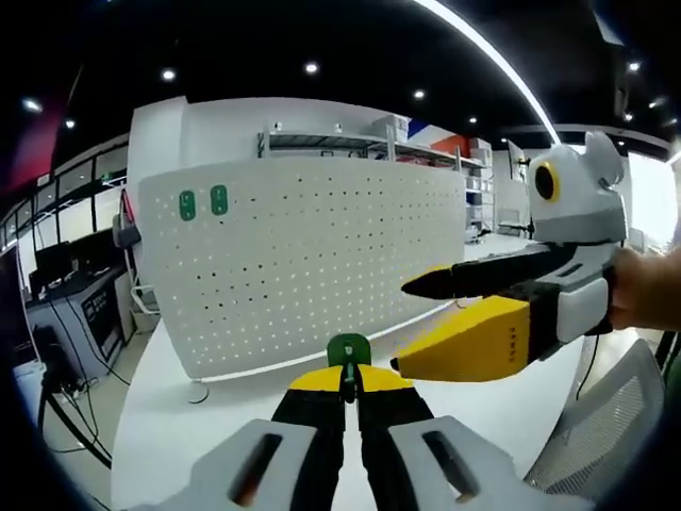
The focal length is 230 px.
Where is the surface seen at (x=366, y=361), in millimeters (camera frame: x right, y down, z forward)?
(12, 58, 121)

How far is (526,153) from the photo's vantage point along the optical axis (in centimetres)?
378.4

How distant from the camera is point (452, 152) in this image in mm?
3868

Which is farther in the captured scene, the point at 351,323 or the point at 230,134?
the point at 230,134

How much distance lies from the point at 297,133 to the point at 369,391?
7.858ft

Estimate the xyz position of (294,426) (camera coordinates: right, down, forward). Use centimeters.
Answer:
(-1.6, 4.9, 5.2)

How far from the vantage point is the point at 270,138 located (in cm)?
197.4

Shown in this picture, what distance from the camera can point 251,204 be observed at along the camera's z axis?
311 millimetres

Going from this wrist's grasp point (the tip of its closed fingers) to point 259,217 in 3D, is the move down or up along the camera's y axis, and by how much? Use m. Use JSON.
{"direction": "up", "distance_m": 0.116}

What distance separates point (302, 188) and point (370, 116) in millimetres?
3348

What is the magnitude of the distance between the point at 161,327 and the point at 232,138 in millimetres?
2491

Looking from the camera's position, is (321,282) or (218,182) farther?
(321,282)

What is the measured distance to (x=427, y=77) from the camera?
2.27 m

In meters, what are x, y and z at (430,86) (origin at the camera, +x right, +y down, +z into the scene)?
(1.285, -2.653, 2.496)

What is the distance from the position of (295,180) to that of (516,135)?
5.93 m

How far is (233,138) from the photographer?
2.17 meters

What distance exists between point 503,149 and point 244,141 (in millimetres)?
5702

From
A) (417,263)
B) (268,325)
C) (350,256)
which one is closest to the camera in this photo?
(268,325)

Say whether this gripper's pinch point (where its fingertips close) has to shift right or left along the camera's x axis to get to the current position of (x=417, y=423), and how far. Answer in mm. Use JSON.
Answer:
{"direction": "right", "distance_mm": 24}

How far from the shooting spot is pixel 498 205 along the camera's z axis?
14.443 feet

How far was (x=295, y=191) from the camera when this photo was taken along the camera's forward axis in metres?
0.34

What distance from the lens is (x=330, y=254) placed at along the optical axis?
39.0 cm

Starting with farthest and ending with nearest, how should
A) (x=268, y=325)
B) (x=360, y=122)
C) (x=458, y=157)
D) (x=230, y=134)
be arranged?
(x=458, y=157), (x=360, y=122), (x=230, y=134), (x=268, y=325)

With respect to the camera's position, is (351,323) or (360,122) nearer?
(351,323)

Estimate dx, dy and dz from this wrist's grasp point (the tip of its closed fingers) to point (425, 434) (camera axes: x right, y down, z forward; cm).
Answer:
(2.5, -0.1, -7.7)

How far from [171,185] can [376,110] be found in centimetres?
358.6

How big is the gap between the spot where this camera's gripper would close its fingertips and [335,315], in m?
0.30
